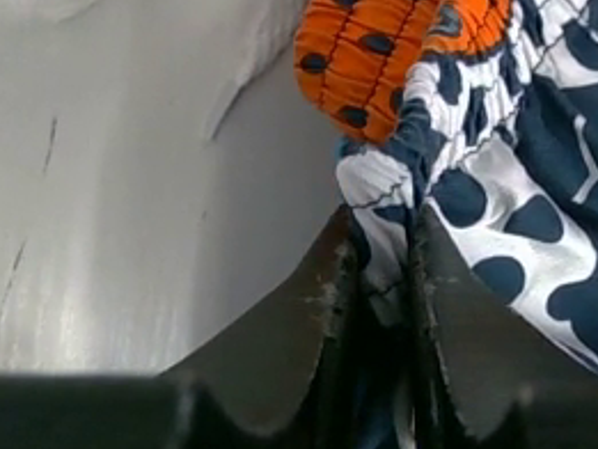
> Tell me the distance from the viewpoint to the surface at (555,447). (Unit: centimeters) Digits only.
3.7
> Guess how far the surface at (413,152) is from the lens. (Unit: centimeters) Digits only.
13.8
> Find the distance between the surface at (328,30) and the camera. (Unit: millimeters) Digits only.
160
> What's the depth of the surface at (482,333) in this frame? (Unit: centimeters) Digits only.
9.4
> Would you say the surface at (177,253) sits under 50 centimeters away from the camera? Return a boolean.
True
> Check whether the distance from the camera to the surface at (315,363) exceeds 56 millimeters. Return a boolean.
True
